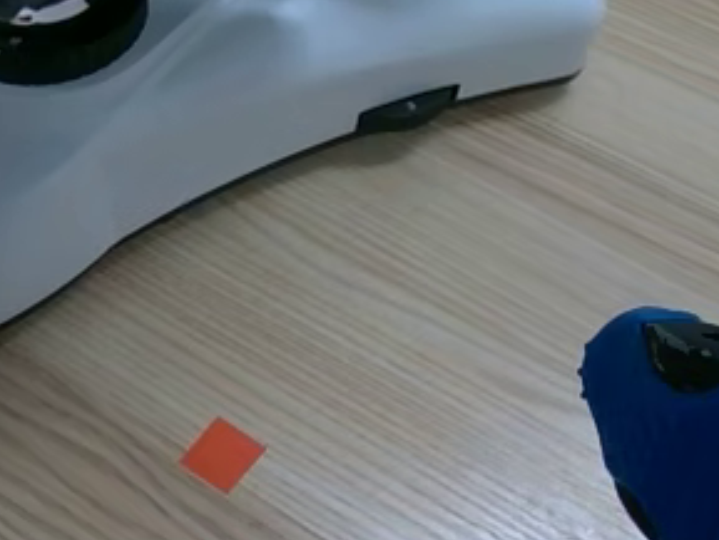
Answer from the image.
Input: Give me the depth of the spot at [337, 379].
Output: 318 mm
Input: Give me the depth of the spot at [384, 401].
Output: 316 mm
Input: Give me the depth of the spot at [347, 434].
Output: 308 mm
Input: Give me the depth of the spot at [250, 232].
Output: 347 mm
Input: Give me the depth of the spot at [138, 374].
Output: 310 mm
